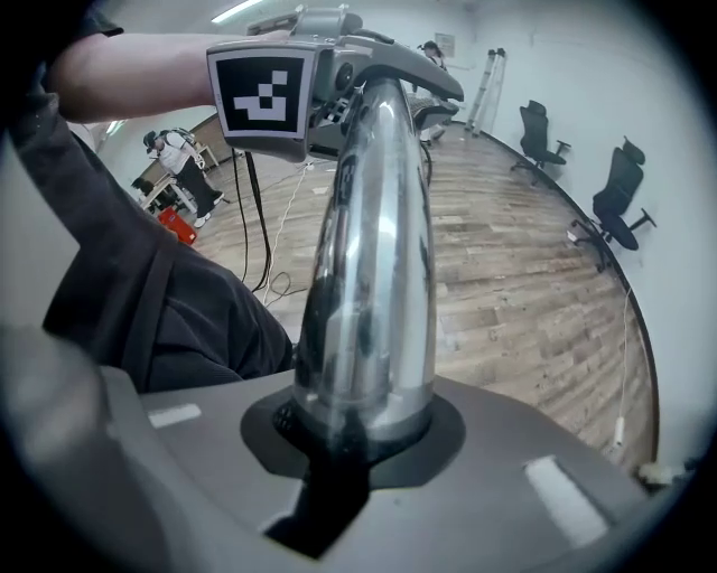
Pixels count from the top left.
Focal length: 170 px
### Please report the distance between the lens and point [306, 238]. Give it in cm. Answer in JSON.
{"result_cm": 123.8}

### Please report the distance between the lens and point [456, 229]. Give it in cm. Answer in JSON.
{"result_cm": 111.9}

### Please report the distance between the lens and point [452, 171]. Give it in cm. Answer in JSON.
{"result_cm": 157.9}

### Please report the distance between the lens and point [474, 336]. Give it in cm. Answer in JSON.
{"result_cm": 74.6}

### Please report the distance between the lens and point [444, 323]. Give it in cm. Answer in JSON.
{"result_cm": 80.6}

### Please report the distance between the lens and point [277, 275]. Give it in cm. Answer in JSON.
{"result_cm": 109.2}

